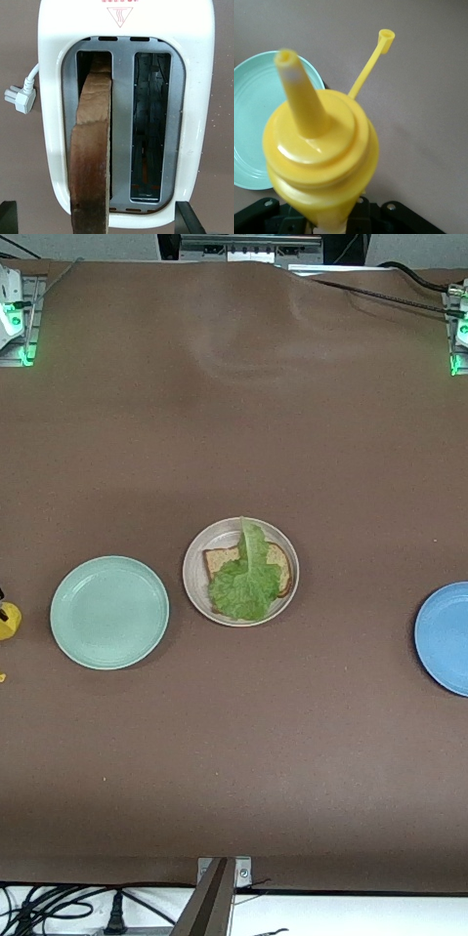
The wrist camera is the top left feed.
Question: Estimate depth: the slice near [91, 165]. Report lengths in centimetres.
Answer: Around 13.4 cm.

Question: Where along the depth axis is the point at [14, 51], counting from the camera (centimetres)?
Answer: Around 34.8 cm.

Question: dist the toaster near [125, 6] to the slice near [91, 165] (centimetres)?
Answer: Around 10.2 cm.

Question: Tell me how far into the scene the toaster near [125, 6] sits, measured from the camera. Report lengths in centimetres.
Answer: Around 16.7 cm.

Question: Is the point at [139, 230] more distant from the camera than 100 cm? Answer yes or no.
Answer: No.

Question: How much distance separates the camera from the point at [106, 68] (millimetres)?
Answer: Around 201 mm.

